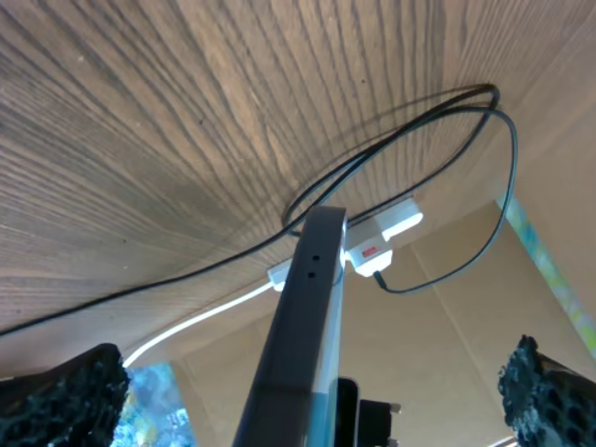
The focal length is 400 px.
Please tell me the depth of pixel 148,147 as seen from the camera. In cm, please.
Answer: 18.6
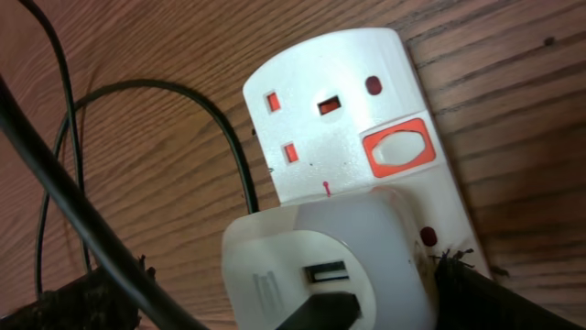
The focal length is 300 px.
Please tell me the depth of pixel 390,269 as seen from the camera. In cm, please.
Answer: 7.5
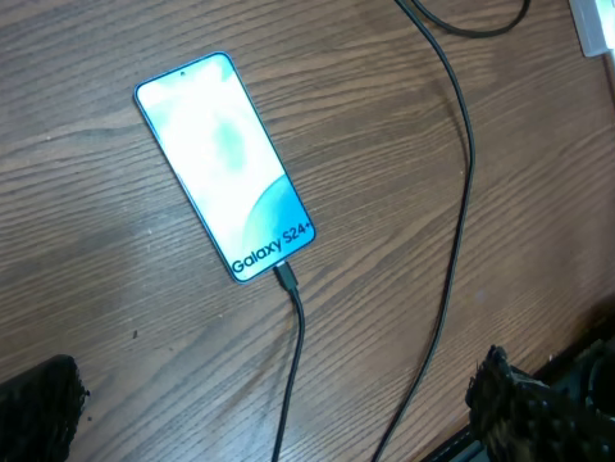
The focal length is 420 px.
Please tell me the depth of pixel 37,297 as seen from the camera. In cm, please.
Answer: 25.7
